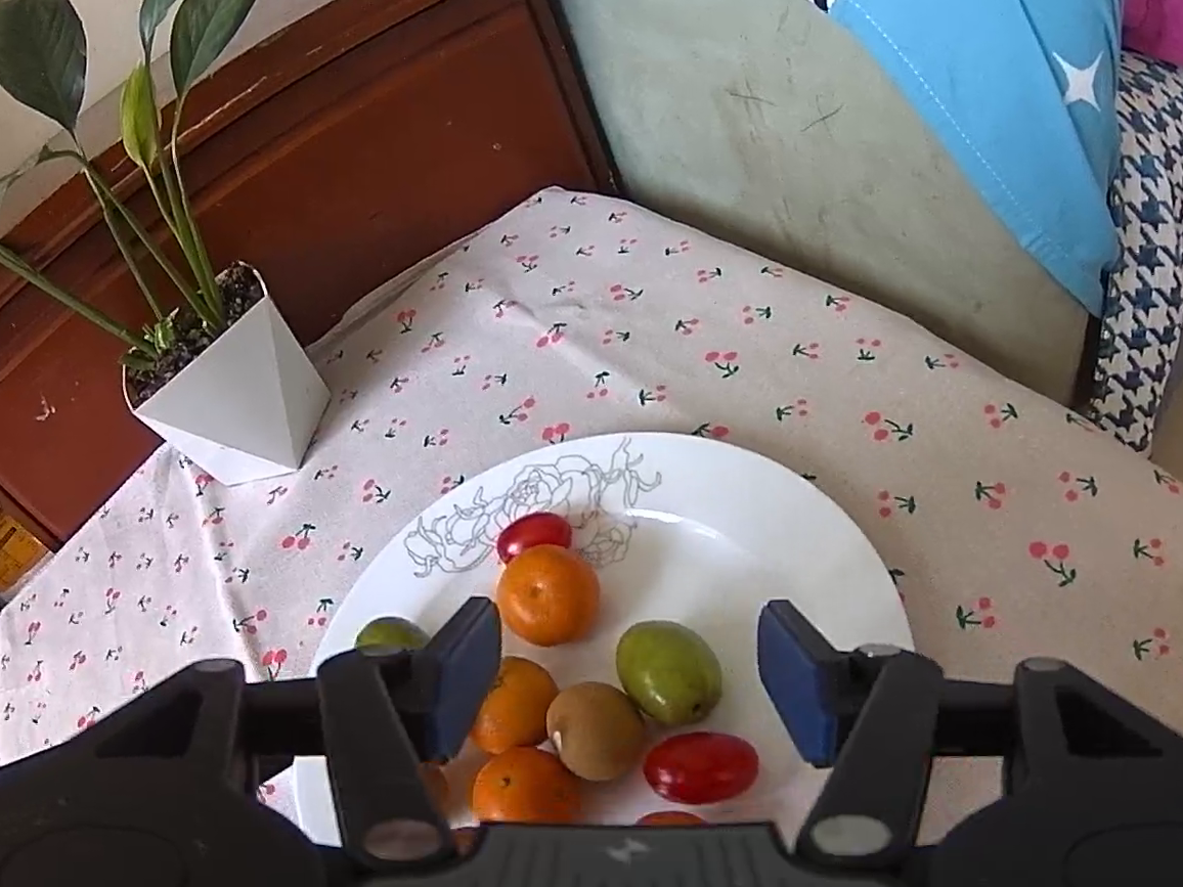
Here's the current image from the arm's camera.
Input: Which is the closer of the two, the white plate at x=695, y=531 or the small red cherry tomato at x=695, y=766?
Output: the small red cherry tomato
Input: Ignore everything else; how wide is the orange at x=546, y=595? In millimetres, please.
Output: 33 millimetres
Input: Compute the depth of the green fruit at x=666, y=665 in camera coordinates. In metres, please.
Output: 0.21 metres
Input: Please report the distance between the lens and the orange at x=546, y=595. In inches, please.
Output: 9 inches
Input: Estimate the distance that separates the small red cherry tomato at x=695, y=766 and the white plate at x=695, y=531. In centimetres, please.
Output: 9 centimetres
